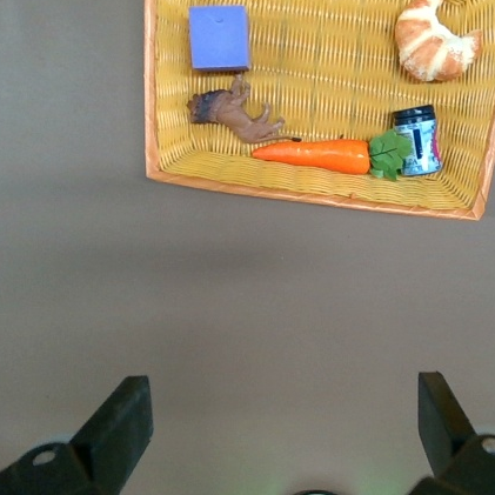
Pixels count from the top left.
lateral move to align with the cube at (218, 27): 9.1 cm left
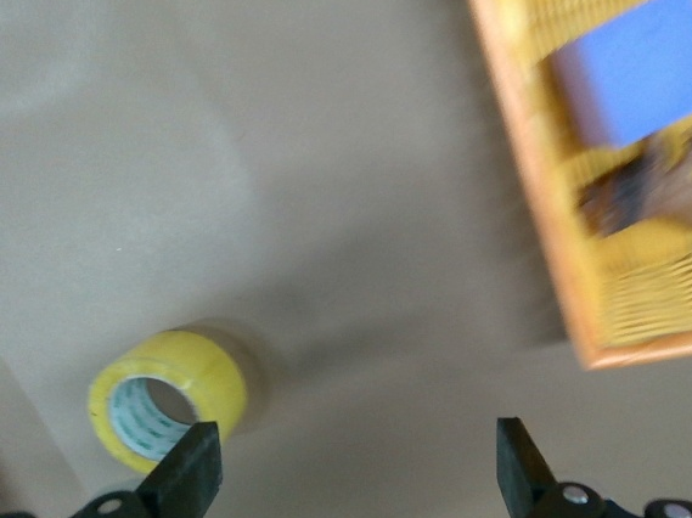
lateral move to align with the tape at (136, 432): 19.4 cm left
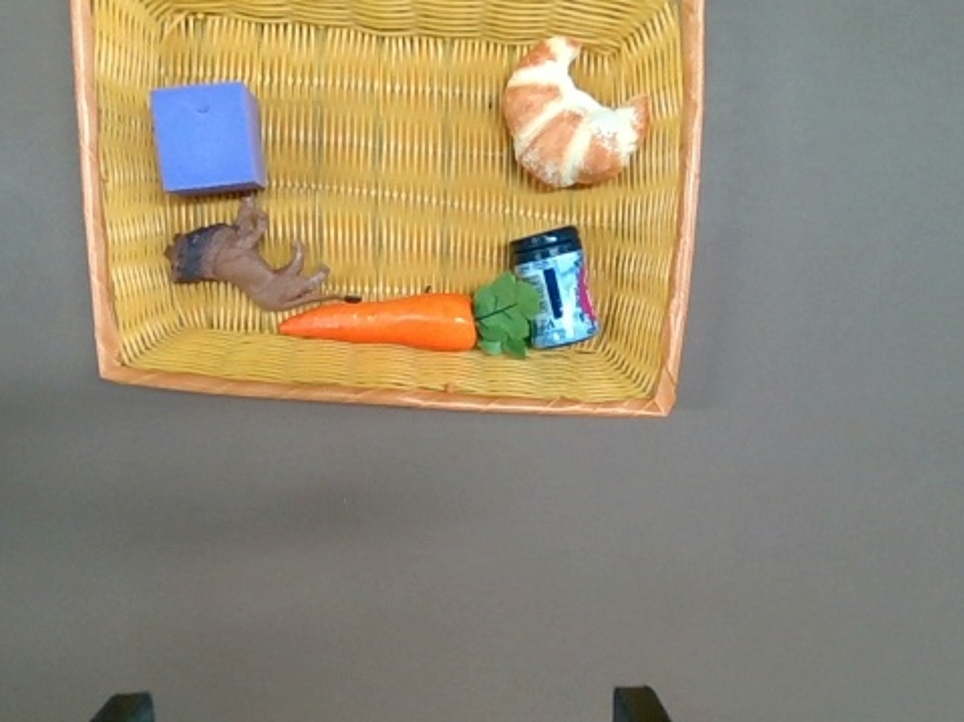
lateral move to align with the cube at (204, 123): 13.5 cm left
